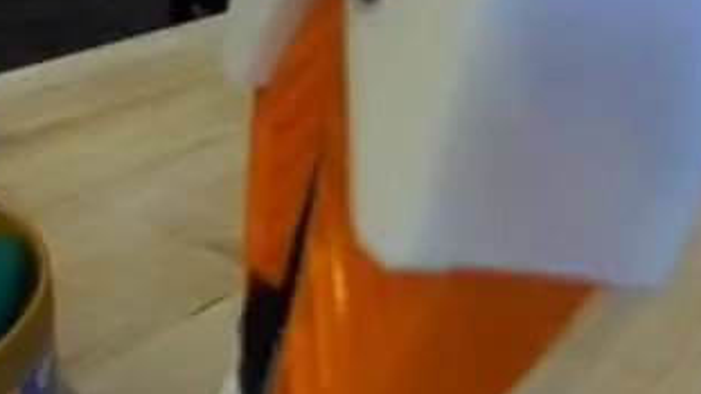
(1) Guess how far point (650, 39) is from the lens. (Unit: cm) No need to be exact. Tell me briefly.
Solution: Close to 8 cm.
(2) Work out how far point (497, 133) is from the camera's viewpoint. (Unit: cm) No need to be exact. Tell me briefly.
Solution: Point (497, 133) sits about 8 cm away.
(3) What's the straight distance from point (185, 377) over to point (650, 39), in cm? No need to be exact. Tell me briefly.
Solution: 34 cm or so.
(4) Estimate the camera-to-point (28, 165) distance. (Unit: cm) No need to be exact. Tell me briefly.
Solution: Approximately 54 cm.
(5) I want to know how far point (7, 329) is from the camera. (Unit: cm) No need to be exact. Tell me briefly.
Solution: The camera is 29 cm from point (7, 329).
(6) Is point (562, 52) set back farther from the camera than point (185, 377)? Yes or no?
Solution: no
